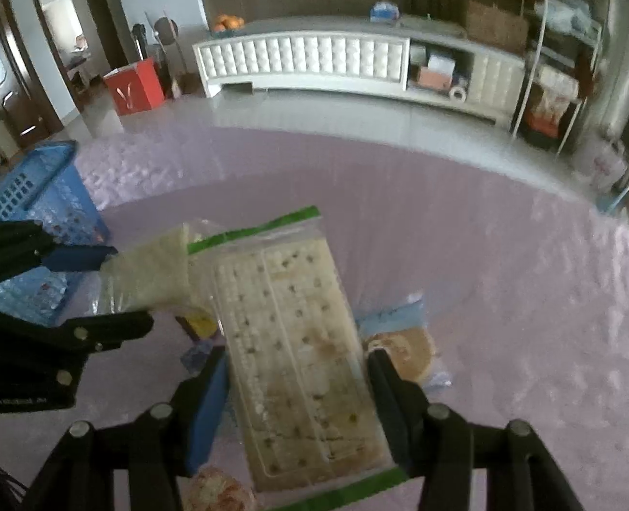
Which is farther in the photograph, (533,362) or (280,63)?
(280,63)

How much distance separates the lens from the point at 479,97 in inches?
44.74

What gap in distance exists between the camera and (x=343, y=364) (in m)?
0.097

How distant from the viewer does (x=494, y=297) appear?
0.732 feet

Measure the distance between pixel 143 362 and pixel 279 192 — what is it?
21.5 centimetres

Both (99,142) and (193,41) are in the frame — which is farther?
(193,41)

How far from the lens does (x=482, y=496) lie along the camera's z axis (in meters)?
0.129

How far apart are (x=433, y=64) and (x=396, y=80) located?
8.24 inches

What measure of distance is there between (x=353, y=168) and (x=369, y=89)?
123.5 centimetres

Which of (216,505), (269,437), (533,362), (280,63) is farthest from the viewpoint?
(280,63)

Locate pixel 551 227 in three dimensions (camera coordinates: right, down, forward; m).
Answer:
(0.280, -0.039, 0.266)

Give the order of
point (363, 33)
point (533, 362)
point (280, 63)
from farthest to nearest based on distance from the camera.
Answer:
1. point (280, 63)
2. point (363, 33)
3. point (533, 362)

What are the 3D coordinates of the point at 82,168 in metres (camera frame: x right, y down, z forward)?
(-0.431, -0.174, 0.413)

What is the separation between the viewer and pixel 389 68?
1.182m

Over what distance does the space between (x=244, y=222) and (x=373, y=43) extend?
1300mm

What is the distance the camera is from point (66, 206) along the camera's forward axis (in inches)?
8.52

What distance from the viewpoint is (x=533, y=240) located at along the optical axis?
257 millimetres

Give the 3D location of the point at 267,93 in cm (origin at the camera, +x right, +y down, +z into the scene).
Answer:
(-24.8, -91.3, 147.0)

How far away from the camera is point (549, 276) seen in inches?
9.04

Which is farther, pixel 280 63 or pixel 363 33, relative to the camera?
pixel 280 63

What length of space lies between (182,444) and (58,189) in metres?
0.279

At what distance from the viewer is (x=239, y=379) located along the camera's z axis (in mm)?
95

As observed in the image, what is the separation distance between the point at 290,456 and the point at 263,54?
1635 mm
